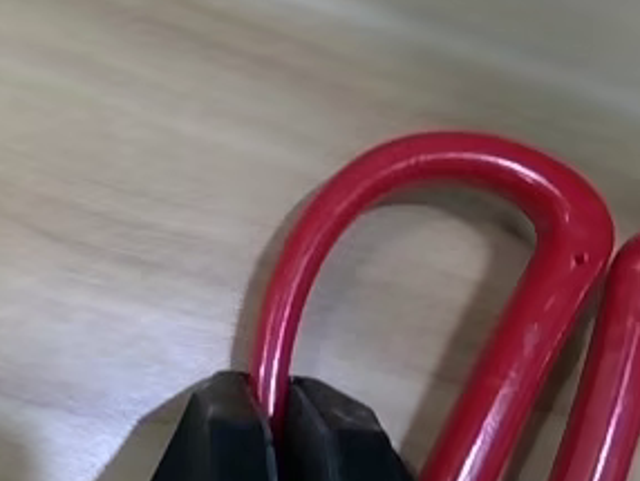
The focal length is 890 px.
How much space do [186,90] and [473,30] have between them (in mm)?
51

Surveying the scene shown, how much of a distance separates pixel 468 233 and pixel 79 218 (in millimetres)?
60

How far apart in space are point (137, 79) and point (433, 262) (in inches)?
2.09

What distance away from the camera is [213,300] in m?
0.13

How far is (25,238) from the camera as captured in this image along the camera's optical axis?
0.12 metres

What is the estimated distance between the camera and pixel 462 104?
0.495 feet

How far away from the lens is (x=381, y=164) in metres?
0.13

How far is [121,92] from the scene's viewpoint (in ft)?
0.44

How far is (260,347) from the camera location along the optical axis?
11.8 cm

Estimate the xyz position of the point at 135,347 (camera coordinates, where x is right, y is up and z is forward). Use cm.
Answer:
(-2.6, -1.5, 12.2)

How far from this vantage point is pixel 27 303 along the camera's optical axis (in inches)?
4.70

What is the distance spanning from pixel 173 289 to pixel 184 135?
2.4 centimetres

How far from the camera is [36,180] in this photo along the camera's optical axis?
0.13 m

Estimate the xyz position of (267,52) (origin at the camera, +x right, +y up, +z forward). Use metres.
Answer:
(-0.009, 0.029, 0.144)

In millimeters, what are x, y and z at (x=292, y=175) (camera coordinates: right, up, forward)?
(-5, 10, 138)

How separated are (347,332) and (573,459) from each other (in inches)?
1.42

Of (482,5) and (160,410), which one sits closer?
(160,410)

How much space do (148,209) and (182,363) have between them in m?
0.02

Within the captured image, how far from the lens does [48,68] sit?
13.3cm

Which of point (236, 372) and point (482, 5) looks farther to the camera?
point (482, 5)
